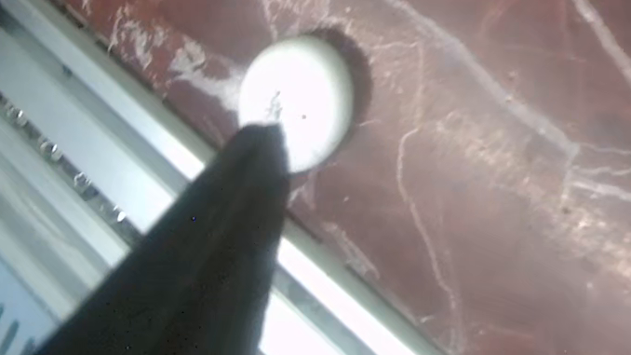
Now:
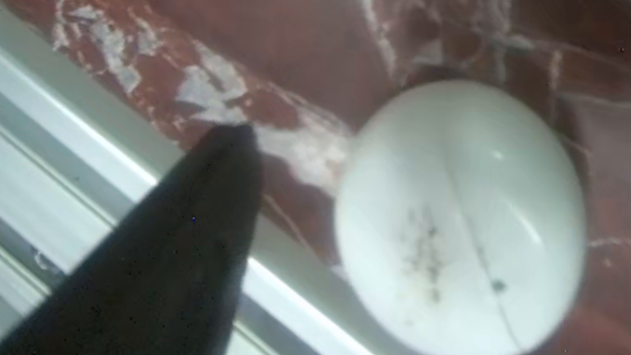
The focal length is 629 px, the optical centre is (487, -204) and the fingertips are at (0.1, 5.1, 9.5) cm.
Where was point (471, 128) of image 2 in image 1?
[300, 48]
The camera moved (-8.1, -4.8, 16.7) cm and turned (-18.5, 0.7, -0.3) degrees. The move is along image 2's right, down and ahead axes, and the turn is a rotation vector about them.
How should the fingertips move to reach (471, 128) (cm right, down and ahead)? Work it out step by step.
In image 1: (300, 48)
Lens distortion: small
Corrected for the turn = (300, 48) rotated by (18.5, -0.7, 0.3) degrees = (304, -168)
Parallax in y = -168 − 128 = -296 px
Pixels from centre = -168 − (-204) = 36 px
Depth = (focal length × move down − pixels from centre × move ahead) / parallax = (629 × (-4.8) − 36 × 16.7) / (-296) = (-3019.2 − 601.2) / (-296) = -3620.4 / (-296) = 12.2 cm
Right of the camera ≈ -0.3 cm
Down from the camera ≈ 6.0 cm
From the fingertips = (right, down, depth) − fingertips = (-0.3, 6.0, 12.2) − (0.1, 5.1, 9.5) = (-0.4, 0.9, 2.7) cm
If I closed now, would that point be between the fingertips? no
